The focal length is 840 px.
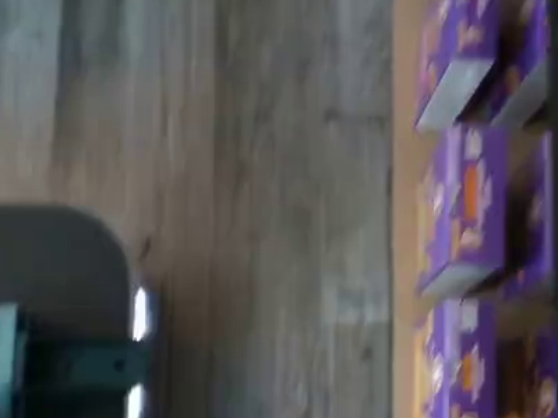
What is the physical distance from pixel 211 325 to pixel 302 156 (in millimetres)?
243

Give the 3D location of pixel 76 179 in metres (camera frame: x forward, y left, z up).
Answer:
(1.071, 0.251, 0.036)

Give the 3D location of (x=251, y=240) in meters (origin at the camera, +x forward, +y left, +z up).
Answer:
(1.054, 0.034, -0.039)

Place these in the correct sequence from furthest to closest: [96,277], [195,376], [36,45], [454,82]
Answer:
[36,45] → [195,376] → [454,82] → [96,277]

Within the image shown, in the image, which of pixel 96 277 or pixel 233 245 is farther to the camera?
pixel 233 245

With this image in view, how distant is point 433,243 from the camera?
33.68 inches

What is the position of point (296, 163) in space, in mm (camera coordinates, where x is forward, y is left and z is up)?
(1079, -22, 58)

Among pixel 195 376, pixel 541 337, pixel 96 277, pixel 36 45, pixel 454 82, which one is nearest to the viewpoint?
pixel 96 277

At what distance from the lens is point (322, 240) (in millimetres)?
1054

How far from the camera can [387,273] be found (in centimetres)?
104.4

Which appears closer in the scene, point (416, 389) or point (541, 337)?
point (541, 337)

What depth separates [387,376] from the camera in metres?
1.012

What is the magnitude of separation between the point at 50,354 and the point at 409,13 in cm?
63.0

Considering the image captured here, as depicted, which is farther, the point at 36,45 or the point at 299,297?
the point at 36,45

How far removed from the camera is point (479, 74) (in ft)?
2.846

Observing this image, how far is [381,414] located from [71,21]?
2.088 ft

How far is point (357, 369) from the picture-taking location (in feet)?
3.326

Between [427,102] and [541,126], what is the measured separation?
164mm

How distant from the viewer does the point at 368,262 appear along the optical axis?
1.047m

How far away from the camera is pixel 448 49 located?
861 mm

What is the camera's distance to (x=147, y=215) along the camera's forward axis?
3.479ft

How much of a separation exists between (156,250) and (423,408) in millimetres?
392

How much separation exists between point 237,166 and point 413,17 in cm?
28.7
